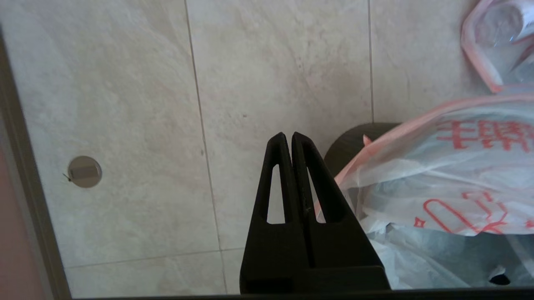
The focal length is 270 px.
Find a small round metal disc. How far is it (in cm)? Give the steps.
Pixel: (84, 167)
Edges: (68, 171), (101, 171)
Size in pixels = 101 − 68 = 33 px
Real size ≈ 6.0 cm
Depth = focal length × real size / size in pixels = 270 × 6.0 / 33 = 49.1 cm
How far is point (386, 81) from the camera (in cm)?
47.4
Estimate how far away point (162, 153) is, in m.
0.482
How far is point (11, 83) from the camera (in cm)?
44.3
